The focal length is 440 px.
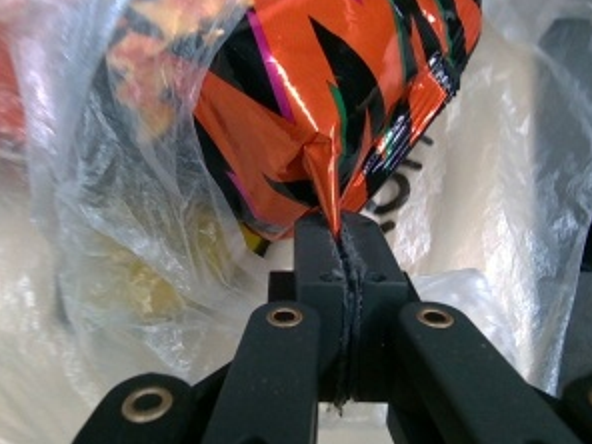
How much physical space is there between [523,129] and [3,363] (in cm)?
27.2

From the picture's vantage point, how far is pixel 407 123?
15.4cm

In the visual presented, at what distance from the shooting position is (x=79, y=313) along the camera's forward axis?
168 mm

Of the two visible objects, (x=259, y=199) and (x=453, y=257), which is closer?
(x=259, y=199)

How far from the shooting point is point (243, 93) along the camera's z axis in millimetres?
120

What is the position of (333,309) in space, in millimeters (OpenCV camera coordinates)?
(7, 16, 82)

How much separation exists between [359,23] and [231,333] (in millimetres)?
124

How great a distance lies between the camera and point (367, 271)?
8.6 centimetres

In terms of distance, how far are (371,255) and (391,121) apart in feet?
0.231

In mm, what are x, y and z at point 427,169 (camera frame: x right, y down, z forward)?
(68, -27, 225)

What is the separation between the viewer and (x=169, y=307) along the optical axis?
17.6 cm

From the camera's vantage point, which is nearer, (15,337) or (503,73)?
(15,337)

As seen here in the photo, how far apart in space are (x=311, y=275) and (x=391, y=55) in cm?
8.4

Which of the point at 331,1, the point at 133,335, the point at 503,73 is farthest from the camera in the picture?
the point at 503,73

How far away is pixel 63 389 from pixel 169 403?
0.409 feet

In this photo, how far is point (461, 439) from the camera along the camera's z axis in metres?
0.054

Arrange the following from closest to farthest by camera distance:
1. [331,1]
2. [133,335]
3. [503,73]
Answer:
[331,1]
[133,335]
[503,73]

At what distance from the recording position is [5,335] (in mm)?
162

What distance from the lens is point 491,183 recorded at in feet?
0.740

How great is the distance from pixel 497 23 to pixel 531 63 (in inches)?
1.25

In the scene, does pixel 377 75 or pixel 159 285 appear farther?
pixel 159 285

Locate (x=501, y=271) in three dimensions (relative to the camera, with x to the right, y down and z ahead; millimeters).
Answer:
(96, 23, 203)

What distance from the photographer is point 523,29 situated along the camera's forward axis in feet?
0.858
